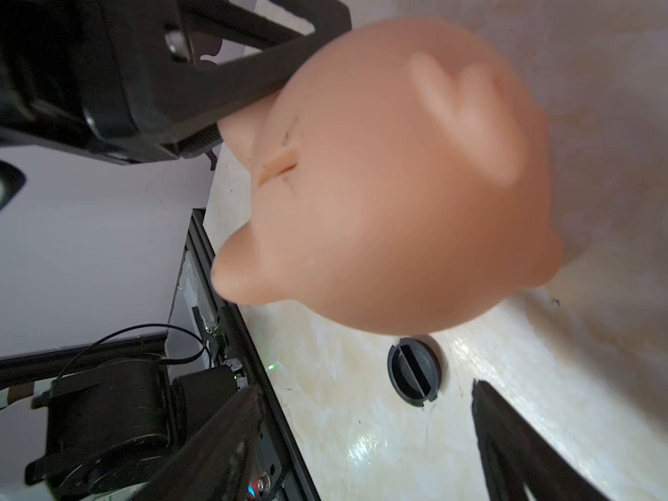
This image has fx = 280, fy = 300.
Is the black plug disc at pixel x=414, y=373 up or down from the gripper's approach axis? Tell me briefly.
Move the gripper down.
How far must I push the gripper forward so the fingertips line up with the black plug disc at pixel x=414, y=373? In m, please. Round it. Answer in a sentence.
Along where the gripper points, the separation between its tips and the black plug disc at pixel x=414, y=373 is 0.05 m.
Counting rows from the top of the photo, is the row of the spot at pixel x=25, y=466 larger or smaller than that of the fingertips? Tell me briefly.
The row number is larger for the spot at pixel x=25, y=466.
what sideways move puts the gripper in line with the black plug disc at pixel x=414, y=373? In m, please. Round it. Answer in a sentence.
The off-center distance of the black plug disc at pixel x=414, y=373 from the gripper centerline is 0.03 m to the right.
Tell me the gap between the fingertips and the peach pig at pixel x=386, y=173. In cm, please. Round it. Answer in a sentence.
The peach pig at pixel x=386, y=173 lies roughly 7 cm from the fingertips.
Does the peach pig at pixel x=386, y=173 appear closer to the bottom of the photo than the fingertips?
No.
